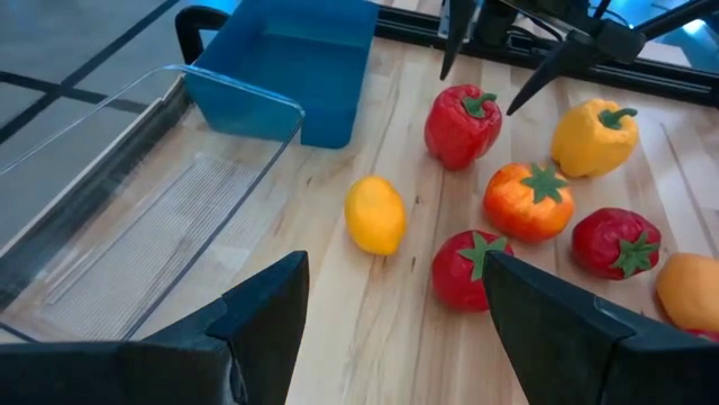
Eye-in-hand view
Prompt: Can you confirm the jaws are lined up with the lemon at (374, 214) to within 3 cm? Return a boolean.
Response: False

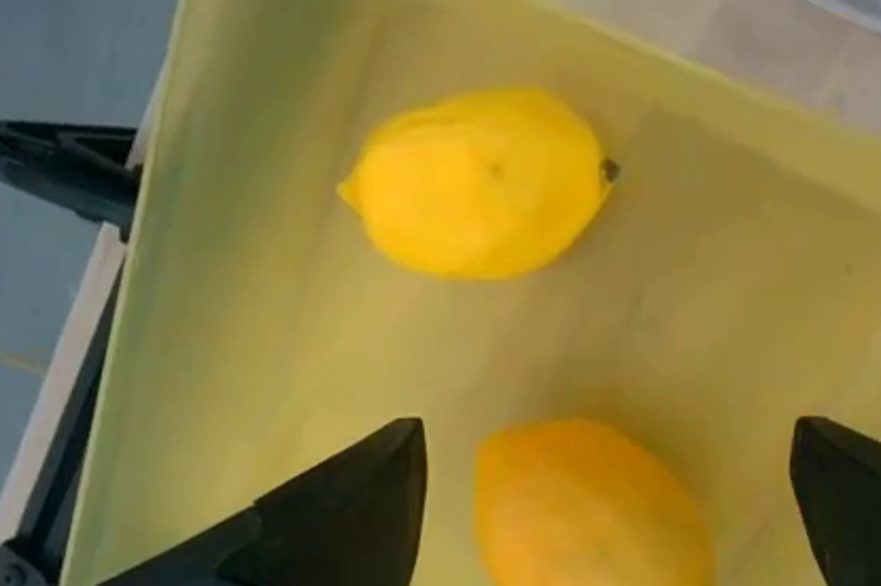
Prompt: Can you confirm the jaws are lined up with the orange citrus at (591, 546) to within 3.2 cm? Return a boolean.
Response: False

